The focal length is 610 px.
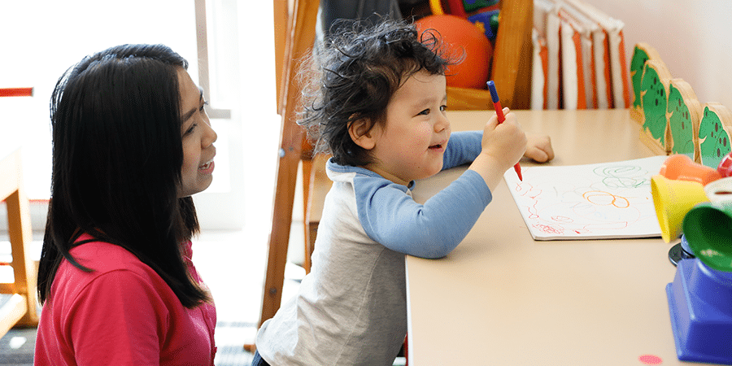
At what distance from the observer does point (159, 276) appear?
2.33 feet

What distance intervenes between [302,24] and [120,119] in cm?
75

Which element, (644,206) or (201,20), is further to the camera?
(201,20)

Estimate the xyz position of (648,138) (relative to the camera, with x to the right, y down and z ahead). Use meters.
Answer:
(0.51, -0.08, 1.10)

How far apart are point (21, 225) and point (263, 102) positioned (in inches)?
35.5

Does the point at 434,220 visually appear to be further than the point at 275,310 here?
No

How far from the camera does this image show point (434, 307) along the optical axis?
59 centimetres

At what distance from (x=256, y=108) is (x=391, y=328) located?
1.60 metres

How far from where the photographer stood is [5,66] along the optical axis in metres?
2.27

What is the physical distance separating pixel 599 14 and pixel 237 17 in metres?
1.27

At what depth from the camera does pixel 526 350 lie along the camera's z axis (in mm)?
515

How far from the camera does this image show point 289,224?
1.52 m

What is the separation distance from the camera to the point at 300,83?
4.63ft

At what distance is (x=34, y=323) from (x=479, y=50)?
1628 millimetres

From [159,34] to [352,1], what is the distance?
964 mm

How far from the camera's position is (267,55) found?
7.30 ft

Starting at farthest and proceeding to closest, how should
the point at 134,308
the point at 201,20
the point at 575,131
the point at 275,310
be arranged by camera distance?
the point at 201,20
the point at 275,310
the point at 575,131
the point at 134,308

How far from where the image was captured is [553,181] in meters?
0.95

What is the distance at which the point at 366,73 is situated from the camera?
0.83 m

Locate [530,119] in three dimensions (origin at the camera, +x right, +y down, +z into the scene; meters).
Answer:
(0.37, -0.14, 1.38)

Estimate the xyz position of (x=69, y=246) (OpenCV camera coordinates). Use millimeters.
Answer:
(-340, 72, 699)

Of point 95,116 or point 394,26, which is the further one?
point 394,26

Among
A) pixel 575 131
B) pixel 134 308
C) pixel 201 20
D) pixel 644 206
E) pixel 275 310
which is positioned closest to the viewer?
pixel 134 308
